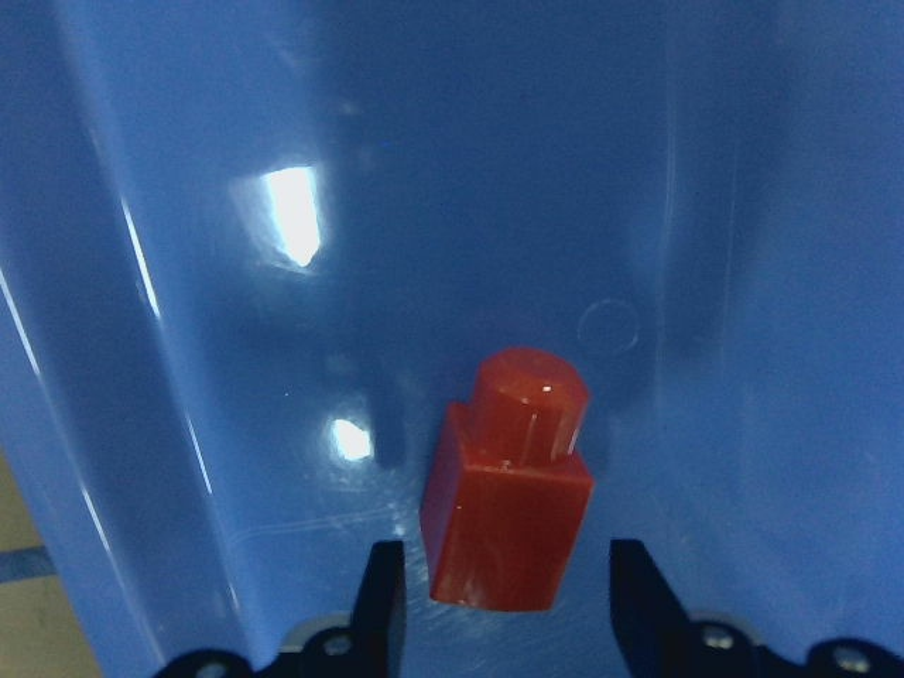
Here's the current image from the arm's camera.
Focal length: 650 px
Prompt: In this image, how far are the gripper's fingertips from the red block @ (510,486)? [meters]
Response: 0.03m

